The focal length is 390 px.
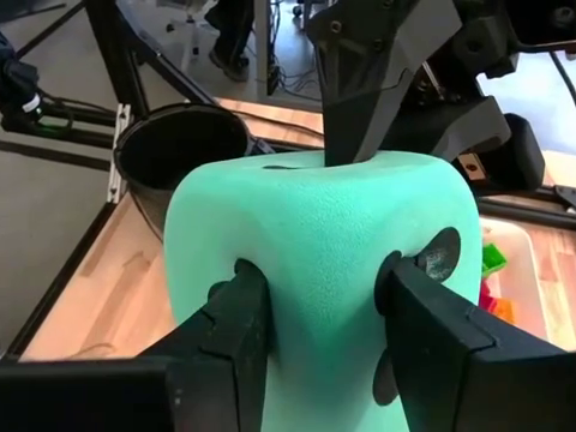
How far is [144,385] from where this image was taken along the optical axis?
3.5 centimetres

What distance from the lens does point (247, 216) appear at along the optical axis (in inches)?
3.79

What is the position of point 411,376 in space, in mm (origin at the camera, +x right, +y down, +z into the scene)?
(26, 34, 82)

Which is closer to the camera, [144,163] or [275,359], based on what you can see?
[275,359]

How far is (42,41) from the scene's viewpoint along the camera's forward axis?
244.5cm

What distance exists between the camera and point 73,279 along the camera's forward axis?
50.7 centimetres

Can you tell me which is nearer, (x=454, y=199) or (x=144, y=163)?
(x=454, y=199)

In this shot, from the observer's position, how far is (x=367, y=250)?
0.294ft

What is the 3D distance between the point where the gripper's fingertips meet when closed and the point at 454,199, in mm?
43

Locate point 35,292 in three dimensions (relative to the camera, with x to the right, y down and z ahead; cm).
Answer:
(-89.4, 27.0, 139.1)

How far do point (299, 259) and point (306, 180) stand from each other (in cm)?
2.0

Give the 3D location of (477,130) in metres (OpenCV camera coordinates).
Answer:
(0.075, -0.034, 0.153)

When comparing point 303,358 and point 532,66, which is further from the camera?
point 532,66

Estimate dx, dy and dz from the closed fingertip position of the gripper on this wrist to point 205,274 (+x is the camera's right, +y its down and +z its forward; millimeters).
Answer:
(-37, 0, 10)

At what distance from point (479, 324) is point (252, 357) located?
0.136 ft

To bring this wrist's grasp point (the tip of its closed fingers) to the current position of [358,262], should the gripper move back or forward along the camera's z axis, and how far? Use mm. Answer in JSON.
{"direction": "back", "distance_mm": 21}

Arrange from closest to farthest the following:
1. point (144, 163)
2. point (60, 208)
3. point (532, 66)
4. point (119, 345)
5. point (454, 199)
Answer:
point (454, 199) → point (119, 345) → point (144, 163) → point (60, 208) → point (532, 66)

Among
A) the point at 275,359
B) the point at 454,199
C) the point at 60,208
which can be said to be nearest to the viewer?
the point at 275,359

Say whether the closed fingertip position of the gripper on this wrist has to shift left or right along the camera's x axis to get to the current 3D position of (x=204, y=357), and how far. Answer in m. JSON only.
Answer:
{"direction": "left", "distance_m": 0.025}

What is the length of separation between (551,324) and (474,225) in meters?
0.47

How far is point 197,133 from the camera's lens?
1.819ft

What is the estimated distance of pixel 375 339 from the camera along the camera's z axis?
0.09 m

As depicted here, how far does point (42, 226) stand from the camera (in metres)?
1.56

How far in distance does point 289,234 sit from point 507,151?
14.6cm

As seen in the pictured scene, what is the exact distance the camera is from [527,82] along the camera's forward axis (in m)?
2.31

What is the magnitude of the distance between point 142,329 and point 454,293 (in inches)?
18.00

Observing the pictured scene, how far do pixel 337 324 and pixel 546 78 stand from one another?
288.0 cm
